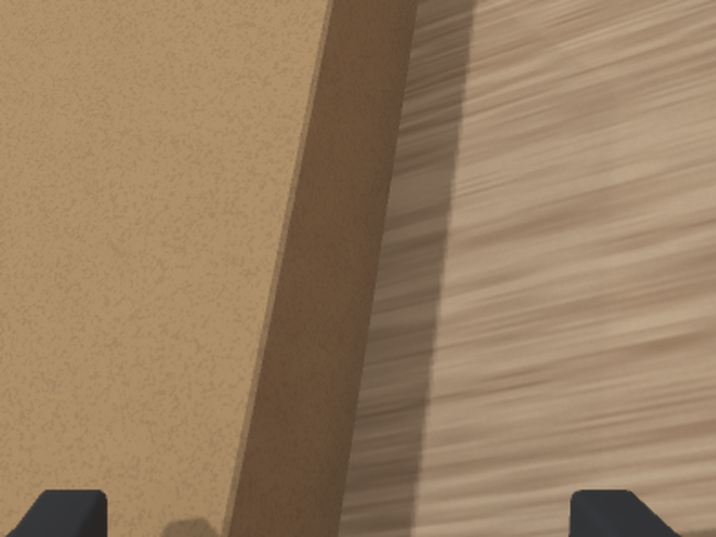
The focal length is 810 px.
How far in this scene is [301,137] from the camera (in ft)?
0.473

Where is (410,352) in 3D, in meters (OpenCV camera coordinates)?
(0.011, 0.017, 0.167)

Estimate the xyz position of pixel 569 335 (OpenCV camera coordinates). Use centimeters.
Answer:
(4.0, 1.3, 15.6)

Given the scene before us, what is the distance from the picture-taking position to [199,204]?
14.7cm

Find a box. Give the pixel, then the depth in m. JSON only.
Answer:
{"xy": [61, 244], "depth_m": 0.156}

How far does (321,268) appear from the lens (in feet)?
0.493

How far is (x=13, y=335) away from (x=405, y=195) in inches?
3.42

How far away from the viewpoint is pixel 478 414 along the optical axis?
0.157 m

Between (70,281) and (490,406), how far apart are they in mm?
84

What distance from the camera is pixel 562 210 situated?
167mm

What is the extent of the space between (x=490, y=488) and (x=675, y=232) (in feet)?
0.195

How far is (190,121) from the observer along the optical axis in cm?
15.6

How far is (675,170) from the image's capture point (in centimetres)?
16.1

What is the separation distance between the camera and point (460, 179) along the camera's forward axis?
0.178m
